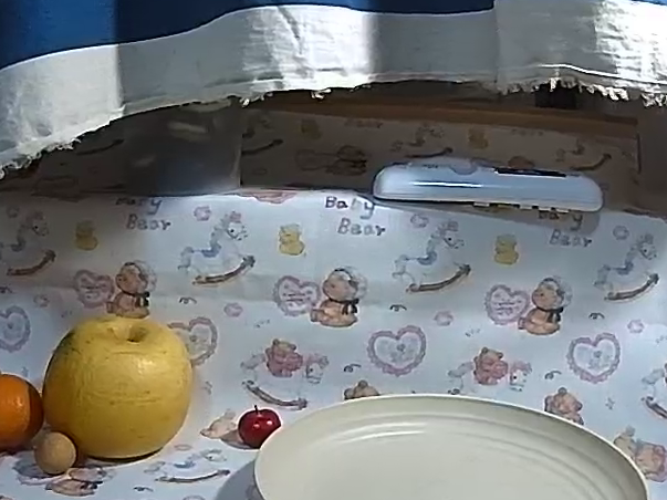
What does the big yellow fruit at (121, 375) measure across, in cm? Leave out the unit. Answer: 8.4
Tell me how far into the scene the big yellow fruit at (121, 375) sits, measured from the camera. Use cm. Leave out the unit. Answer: 36.0
